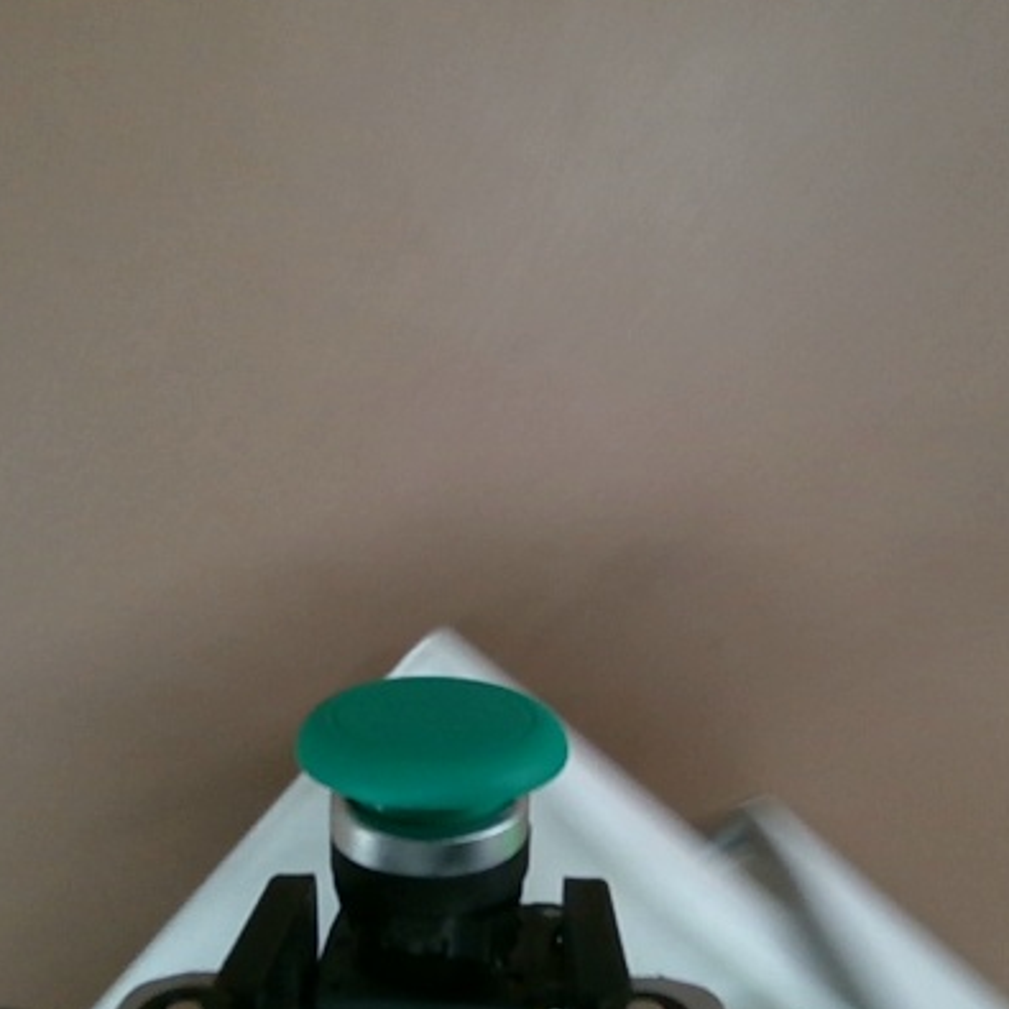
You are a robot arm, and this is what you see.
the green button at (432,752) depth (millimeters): 146
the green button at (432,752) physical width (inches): 1.6
